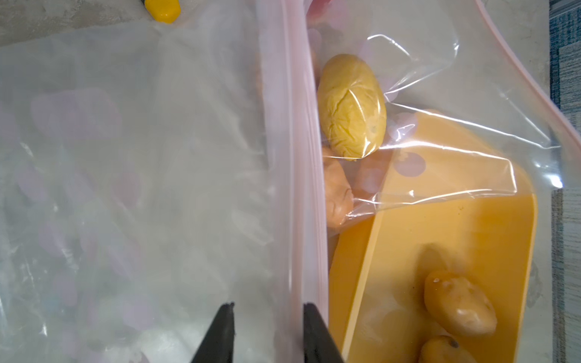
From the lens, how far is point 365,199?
24.8 centimetres

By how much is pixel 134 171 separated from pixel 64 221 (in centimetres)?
6.5

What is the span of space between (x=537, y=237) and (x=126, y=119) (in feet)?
2.242

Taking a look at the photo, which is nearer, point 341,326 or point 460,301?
point 341,326

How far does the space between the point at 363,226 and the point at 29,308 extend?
0.965 feet

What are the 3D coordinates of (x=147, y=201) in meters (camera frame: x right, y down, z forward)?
(-0.131, 0.017, 0.219)

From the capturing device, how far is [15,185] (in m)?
0.180

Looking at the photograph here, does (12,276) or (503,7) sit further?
(503,7)

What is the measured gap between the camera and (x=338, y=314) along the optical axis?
249mm

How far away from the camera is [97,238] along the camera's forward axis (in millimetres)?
203

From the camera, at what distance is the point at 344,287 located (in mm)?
256

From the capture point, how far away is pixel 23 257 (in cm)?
18.2

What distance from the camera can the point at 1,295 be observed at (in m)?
0.176

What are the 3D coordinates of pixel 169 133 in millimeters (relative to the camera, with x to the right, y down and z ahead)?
(-115, -43, 229)

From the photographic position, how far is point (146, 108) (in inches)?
8.67

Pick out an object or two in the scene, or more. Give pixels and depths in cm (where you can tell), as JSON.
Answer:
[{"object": "yellow plastic tray", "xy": [466, 229], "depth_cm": 40.9}, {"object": "clear pink-zippered plastic bag", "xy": [74, 152]}]

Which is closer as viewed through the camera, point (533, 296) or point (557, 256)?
point (533, 296)

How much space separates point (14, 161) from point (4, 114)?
0.036 metres
